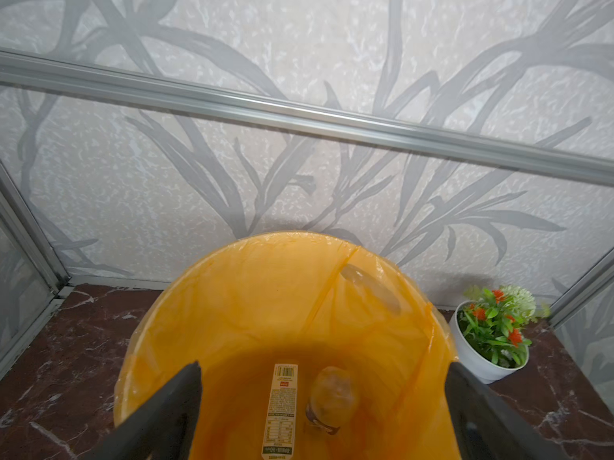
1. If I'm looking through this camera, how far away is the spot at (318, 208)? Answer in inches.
19.9 in
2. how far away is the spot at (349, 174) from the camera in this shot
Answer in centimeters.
46.3 cm
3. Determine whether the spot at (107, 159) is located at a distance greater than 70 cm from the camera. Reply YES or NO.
NO
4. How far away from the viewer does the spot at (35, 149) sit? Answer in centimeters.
44.3 cm
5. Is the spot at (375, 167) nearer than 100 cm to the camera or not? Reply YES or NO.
YES
